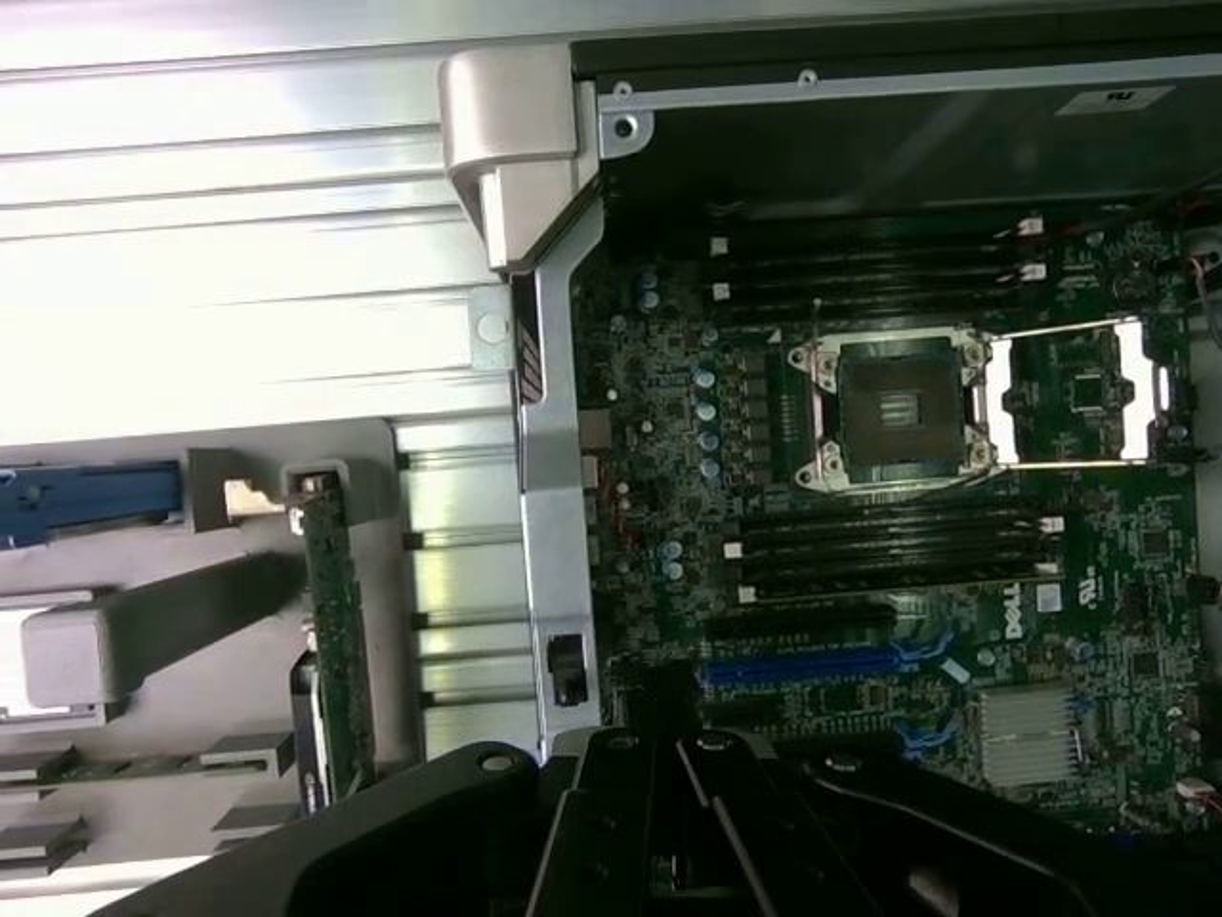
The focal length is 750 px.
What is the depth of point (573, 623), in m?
0.205
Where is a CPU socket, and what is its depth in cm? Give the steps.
Location: (898, 402)
Endpoints: (813, 414), (981, 404)
Size in the image = √((981 - 813)² + (414 - 404)²) = 168 px
Physical size ≈ 7.9 cm
Distance = focal length · physical size / size in the image = 750 · 7.9 / 168 = 35.3 cm
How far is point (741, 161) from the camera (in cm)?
26.8
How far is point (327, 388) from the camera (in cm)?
37.0
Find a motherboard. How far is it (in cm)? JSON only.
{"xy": [888, 449], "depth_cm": 35.4}
